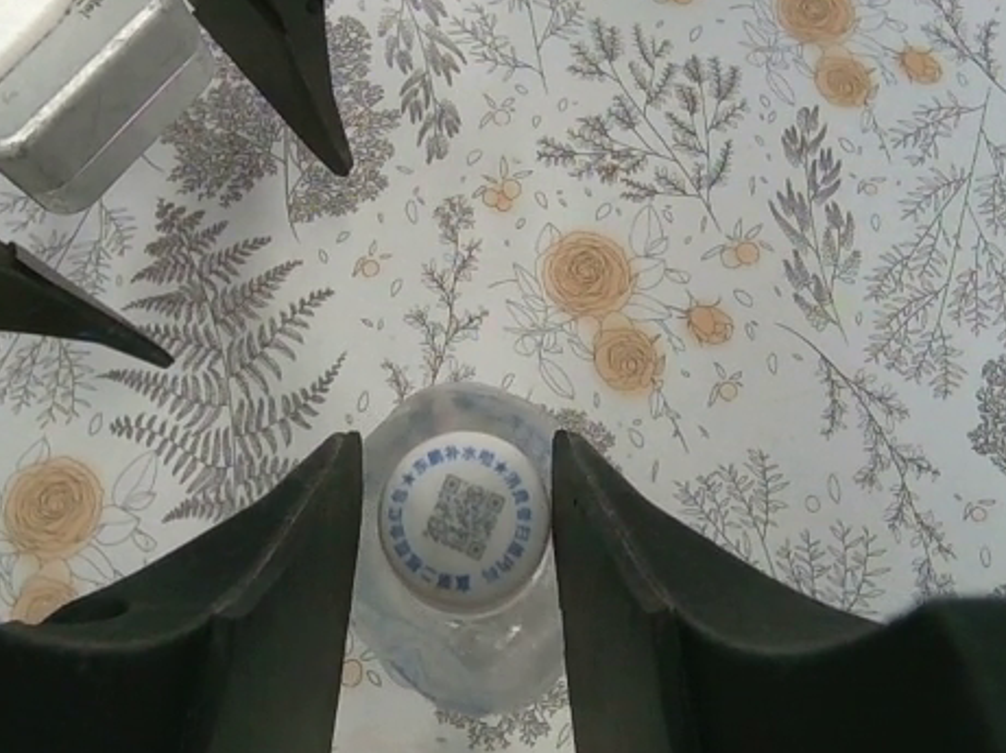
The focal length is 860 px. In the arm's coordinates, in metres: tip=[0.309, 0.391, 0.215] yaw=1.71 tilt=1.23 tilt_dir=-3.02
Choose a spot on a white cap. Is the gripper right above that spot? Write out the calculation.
White cap: at (465, 507)
Where the gripper would land: (454, 463)
Gap right in the image ≈ 0.002 m
Gap up in the image ≈ -0.008 m
Image right, in the arm's axes = (cos(yaw), sin(yaw)) = (cos(1.71), sin(1.71)) = (-0.139, 0.990)
Image up, in the arm's axes = (-sin(yaw), cos(yaw)) = (-0.990, -0.139)
Move = gap right × image right + gap up × image up = 0.002 × (-0.139, 0.990) + (-0.008) × (-0.990, -0.139) = (0.008, 0.003) m
Target = tip + move = (0.309, 0.391) + (0.008, 0.003) = (0.317, 0.394) m
Length of the move = √(0.008² + 0.003²) = 0.009 m
Lined up (within 0.02 m)? 0.009 < 0.02, so yes
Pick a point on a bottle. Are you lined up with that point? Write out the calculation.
Bottle: at (454, 607)
Where the gripper would land: (454, 463)
Gap right in the image ≈ 0.000 m
Gap up in the image ≈ -0.025 m
Image right, in the arm's axes = (cos(yaw), sin(yaw)) = (cos(1.71), sin(1.71)) = (-0.139, 0.990)
Image up, in the arm's axes = (-sin(yaw), cos(yaw)) = (-0.990, -0.139)
Move = gap right × image right + gap up × image up = 0.000 × (-0.139, 0.990) + (-0.025) × (-0.990, -0.139) = (0.025, 0.003) m
Target = tip + move = (0.309, 0.391) + (0.025, 0.003) = (0.334, 0.394) m
Length of the move = √(0.025² + 0.003²) = 0.025 m
Lined up (within 0.02 m)? 0.025 ≥ 0.02, so no
